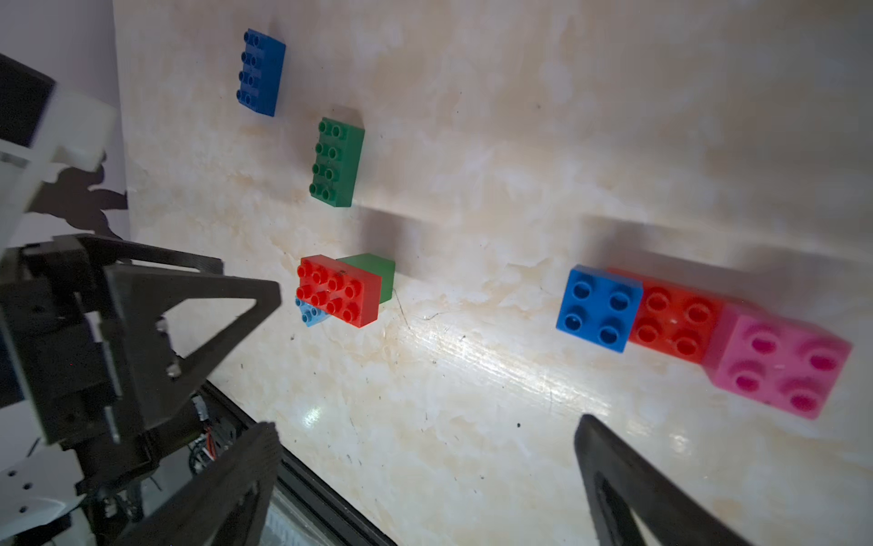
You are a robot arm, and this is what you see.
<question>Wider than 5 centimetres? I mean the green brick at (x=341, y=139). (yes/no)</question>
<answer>No</answer>
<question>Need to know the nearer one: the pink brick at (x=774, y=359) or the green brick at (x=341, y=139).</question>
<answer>The pink brick is the nearer one.</answer>
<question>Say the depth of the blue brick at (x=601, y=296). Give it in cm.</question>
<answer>The blue brick at (x=601, y=296) sits about 15.1 centimetres away.</answer>
